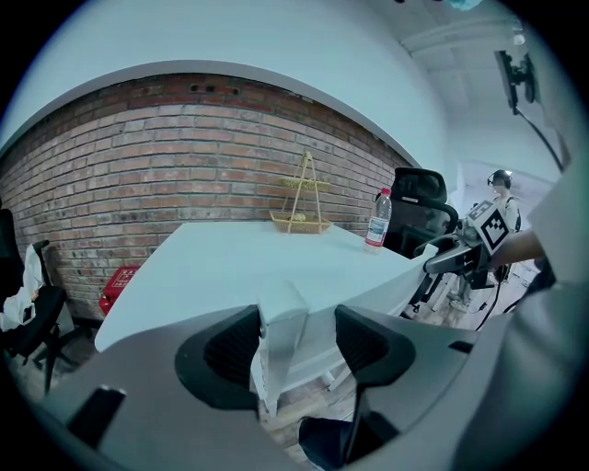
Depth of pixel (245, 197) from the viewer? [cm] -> Its depth is about 62.6 centimeters.
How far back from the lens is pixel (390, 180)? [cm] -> 107.7 centimeters.
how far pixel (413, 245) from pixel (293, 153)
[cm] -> About 84.0 centimeters, straight-line.
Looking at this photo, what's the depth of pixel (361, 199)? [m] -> Pixel (361, 199) sits about 0.972 meters away.
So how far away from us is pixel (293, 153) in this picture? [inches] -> I'd say 25.6 inches.
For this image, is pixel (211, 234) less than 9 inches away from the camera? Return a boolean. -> False
